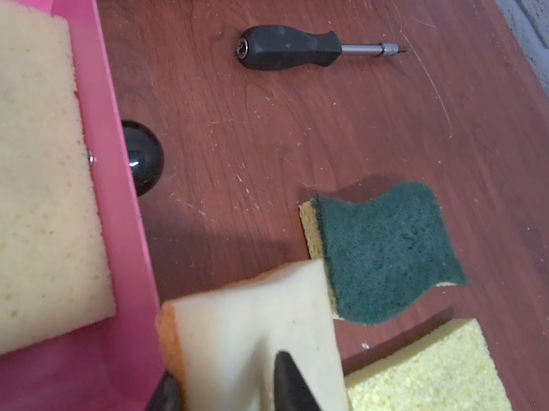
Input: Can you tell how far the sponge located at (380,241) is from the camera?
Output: Looks like 7.8 inches.
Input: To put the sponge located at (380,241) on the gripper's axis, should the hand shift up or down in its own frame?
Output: Go down.
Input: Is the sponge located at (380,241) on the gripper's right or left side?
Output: Confirmed: right.
